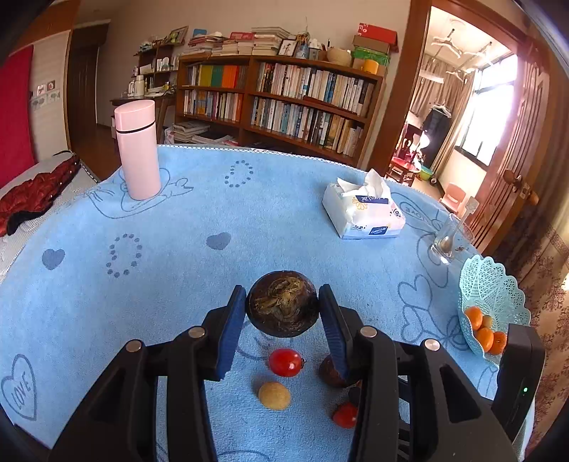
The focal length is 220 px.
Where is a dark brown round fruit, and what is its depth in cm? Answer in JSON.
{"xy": [281, 305], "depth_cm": 10.9}
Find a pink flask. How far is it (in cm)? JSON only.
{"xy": [133, 117], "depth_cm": 21.5}
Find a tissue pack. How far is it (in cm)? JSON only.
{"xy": [360, 212], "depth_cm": 31.0}
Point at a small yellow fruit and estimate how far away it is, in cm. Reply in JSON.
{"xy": [273, 393], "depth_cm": 14.1}
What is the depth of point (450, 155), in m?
3.194
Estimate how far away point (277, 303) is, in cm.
11.0
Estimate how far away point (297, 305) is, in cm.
11.2
